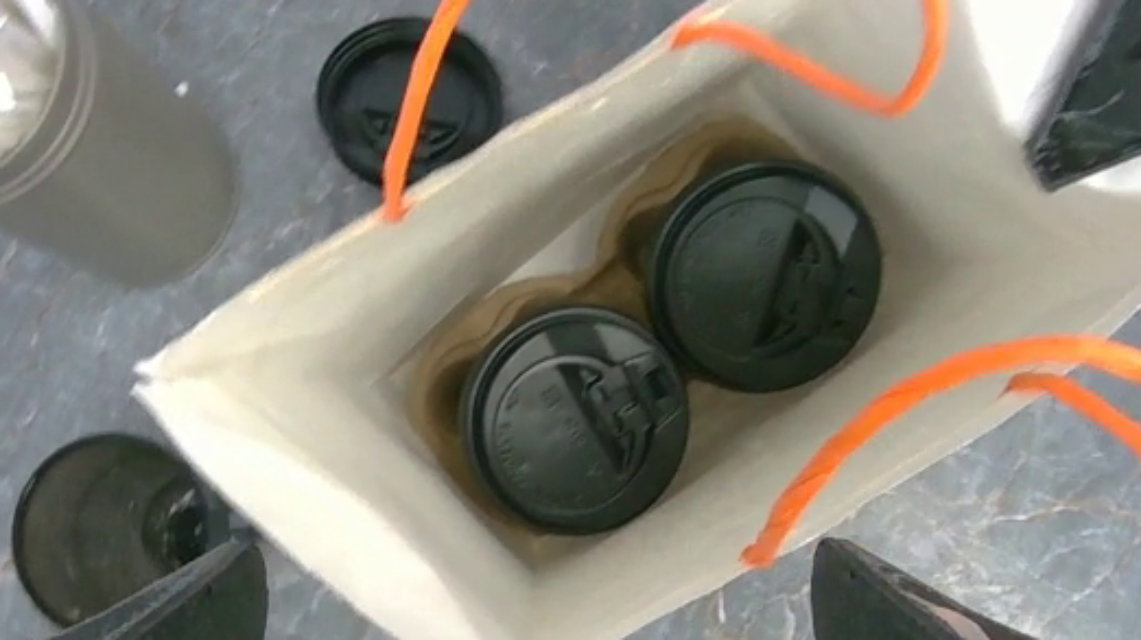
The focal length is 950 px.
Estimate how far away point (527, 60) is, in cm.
49.6
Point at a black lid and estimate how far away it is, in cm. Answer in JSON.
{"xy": [812, 258], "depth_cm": 32.8}
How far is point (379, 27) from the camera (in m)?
0.480
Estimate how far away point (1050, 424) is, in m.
0.457
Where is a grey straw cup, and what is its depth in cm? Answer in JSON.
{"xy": [110, 188], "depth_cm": 40.9}
